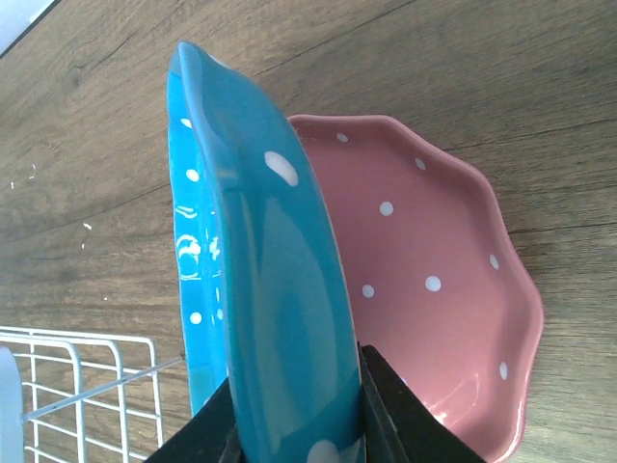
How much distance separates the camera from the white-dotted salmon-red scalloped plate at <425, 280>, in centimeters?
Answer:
around 17.0 cm
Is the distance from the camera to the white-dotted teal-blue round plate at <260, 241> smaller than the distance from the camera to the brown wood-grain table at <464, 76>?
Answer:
yes
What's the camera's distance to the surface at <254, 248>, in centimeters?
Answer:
around 6.6 cm
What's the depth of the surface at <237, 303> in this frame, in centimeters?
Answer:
around 6.3 cm
